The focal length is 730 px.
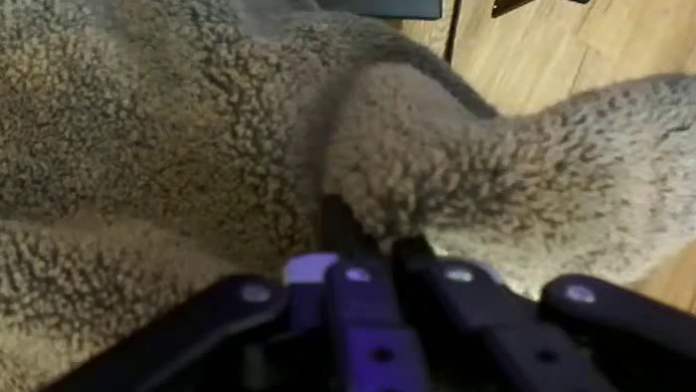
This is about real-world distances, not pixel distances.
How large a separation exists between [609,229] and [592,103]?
2.7cm

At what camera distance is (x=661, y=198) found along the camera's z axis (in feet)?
0.535

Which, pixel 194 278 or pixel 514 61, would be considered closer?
pixel 194 278

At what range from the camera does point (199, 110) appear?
0.525 ft

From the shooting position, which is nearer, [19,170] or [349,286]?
[349,286]

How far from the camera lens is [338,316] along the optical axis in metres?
0.112

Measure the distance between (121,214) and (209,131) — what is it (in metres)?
0.030

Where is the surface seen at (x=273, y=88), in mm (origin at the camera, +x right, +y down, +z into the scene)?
(-17, -24, 161)

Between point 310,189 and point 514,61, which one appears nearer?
point 310,189

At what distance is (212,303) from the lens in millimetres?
115

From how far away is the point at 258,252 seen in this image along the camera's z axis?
0.164 meters

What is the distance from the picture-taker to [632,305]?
0.126m

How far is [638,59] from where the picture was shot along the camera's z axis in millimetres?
1487

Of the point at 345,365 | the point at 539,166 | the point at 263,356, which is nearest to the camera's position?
the point at 345,365

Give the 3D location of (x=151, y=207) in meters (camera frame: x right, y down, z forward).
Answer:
(-0.046, 0.003, 0.167)

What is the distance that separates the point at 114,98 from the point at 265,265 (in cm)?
5.1

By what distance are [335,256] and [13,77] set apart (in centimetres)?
8.5

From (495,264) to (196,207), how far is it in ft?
0.218

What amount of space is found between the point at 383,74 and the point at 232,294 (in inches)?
2.79

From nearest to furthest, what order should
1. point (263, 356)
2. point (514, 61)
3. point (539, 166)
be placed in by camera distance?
point (263, 356), point (539, 166), point (514, 61)

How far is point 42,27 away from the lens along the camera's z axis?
15.8 cm

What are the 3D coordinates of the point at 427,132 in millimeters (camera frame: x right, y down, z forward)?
(17, -14, 161)

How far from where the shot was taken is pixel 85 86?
16.0 cm
